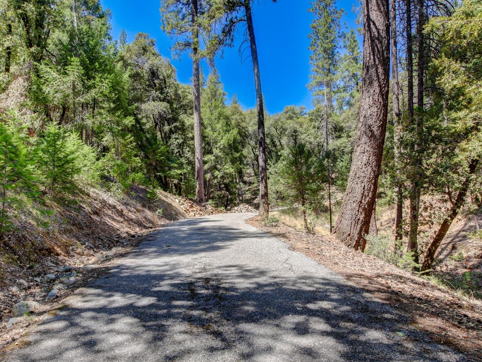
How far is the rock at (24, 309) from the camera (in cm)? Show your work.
Edge pixels: (12, 313), (39, 304)
Real span ≈ 32.9 cm
Apparent span = √((39 − 12)² + (313 − 304)²) = 28 px
Focal length ≈ 260 px
Depth = focal length × real span / apparent span = 260 × 32.9 / 28 = 305.5 cm
